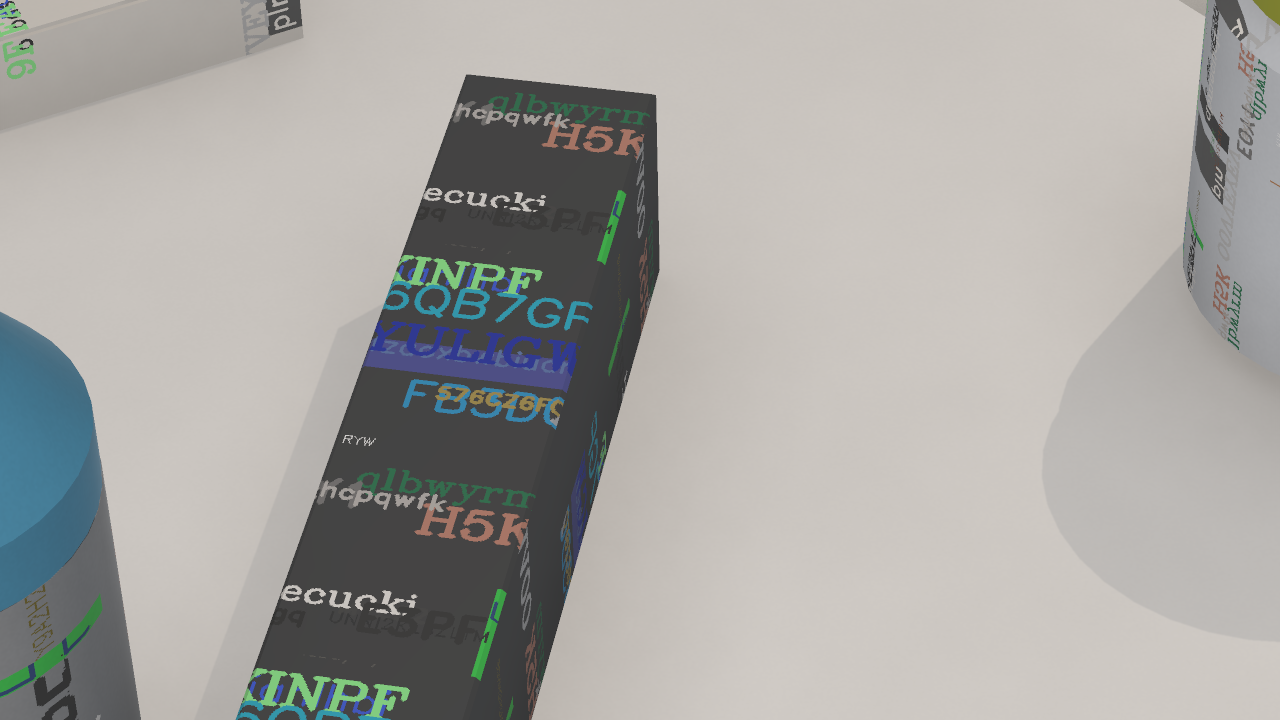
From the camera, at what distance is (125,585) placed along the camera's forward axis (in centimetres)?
74.5

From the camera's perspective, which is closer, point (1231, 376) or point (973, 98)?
point (1231, 376)

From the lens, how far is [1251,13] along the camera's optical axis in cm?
73.6

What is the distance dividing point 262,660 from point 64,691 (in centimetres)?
3.4

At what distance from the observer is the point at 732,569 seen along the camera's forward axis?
29.35 inches

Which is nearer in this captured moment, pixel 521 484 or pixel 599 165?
pixel 521 484

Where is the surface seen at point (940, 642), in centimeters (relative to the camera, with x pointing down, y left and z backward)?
(5.2, -5.5, -73.1)

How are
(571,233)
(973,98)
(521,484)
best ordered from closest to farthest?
(521,484)
(571,233)
(973,98)

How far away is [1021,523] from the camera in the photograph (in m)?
0.75

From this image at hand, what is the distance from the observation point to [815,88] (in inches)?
33.45

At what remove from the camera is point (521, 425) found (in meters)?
0.71

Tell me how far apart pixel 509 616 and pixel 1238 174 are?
17.2 cm

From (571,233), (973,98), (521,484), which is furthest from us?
(973,98)

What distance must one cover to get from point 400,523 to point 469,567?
0.02 meters

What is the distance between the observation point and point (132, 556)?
0.75 m

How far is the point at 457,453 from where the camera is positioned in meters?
0.70

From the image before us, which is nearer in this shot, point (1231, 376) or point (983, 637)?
point (983, 637)

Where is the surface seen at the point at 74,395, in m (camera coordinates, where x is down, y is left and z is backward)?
(0.006, 0.091, -0.643)

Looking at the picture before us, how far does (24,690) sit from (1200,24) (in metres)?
0.34

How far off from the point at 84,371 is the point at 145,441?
25 millimetres

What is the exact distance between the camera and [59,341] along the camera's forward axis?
79.5cm

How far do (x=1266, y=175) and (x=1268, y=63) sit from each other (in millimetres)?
25

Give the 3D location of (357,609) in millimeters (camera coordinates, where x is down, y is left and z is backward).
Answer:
(42, 48, -675)
